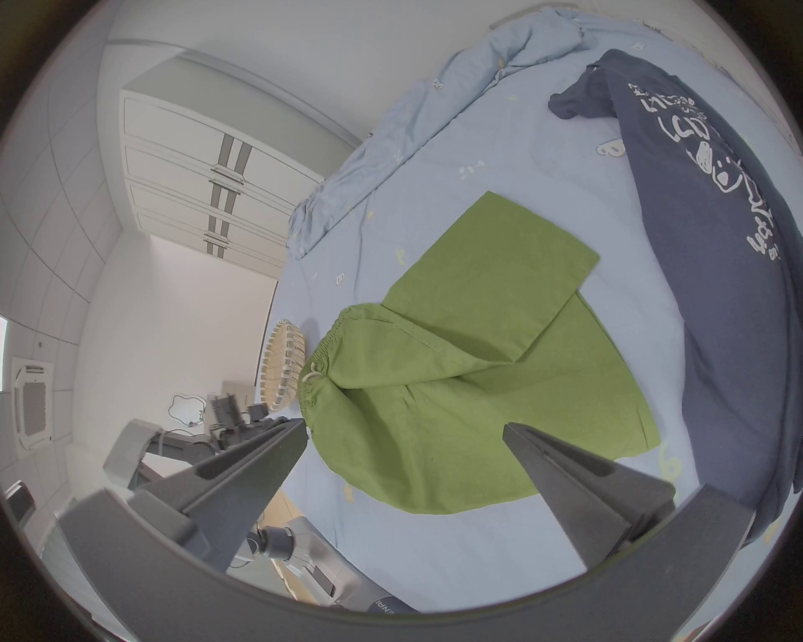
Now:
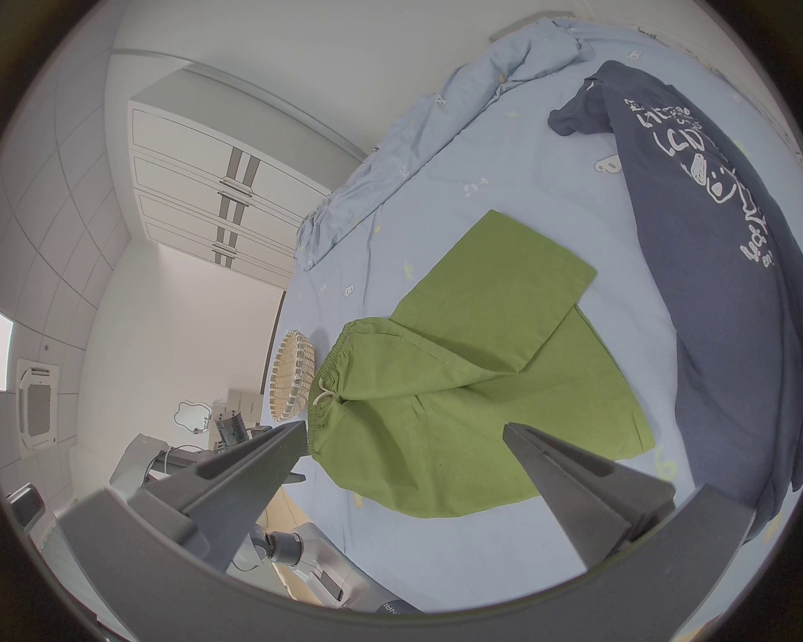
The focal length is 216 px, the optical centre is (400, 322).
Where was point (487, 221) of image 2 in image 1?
[483, 203]
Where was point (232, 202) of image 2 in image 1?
[224, 190]
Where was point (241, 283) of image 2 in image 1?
[233, 273]
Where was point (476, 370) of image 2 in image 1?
[470, 359]
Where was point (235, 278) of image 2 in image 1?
[227, 268]
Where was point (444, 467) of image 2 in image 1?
[435, 461]
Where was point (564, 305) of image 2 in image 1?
[565, 291]
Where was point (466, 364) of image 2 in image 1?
[459, 353]
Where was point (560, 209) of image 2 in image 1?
[560, 191]
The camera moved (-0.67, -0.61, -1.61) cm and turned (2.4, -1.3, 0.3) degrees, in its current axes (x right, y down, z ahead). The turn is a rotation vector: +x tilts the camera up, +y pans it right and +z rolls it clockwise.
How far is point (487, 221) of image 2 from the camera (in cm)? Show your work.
Same point in image 1: (483, 203)
Lens distortion: too large to triangulate
Estimated depth ≈ 28.9 cm
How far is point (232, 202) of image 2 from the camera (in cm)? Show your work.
Same point in image 1: (224, 190)
Lens distortion: too large to triangulate
Estimated depth ≈ 114.3 cm
